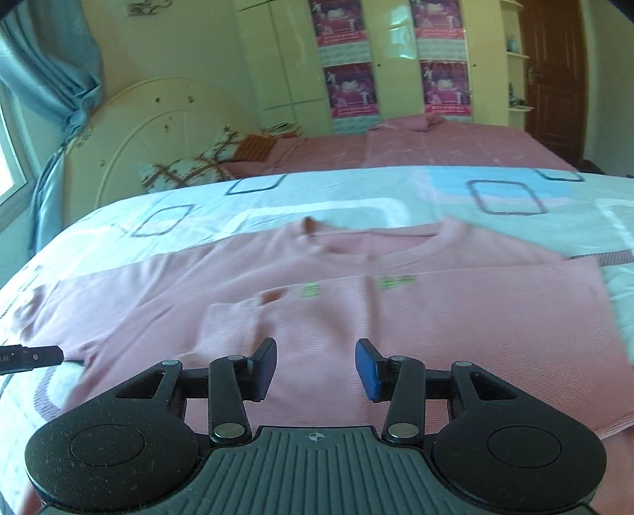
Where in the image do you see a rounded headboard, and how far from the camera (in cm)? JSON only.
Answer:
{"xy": [131, 135], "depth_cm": 103.3}

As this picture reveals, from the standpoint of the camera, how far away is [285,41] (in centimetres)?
180.5

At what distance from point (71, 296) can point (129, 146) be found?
101.6cm

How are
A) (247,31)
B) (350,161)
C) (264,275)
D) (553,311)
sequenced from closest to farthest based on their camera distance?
(553,311), (264,275), (350,161), (247,31)

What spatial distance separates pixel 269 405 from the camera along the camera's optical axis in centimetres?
18.7

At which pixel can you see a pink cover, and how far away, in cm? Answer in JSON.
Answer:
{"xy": [436, 147], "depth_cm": 121.8}

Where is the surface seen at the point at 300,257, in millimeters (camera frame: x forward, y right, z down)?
(310, -18, -18)

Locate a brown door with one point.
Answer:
(555,71)

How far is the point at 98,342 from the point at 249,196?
1.098ft

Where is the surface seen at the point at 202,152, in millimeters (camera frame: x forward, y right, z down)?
(1528, -664, -708)

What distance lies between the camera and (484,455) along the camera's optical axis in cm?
4.4

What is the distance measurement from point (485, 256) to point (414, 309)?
0.104m

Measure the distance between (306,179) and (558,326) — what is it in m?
0.431

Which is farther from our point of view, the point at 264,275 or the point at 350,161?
the point at 350,161

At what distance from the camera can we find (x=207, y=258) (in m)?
0.351

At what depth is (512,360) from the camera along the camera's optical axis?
0.172m

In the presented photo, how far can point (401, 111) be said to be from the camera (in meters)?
2.020

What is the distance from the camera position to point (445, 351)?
0.193 metres

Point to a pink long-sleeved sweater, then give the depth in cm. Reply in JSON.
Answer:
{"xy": [396, 317], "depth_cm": 22.7}

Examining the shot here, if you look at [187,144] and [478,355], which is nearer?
[478,355]

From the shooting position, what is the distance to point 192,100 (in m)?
1.392
